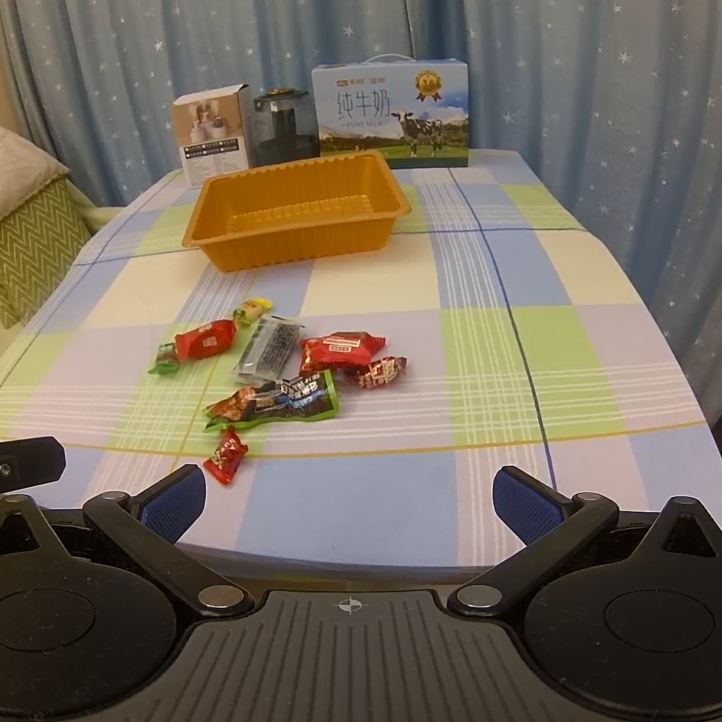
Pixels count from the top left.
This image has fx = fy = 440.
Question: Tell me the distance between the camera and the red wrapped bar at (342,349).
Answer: 0.362 m

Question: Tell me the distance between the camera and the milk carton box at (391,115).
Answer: 0.690 m

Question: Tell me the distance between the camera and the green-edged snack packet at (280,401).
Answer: 0.350 m

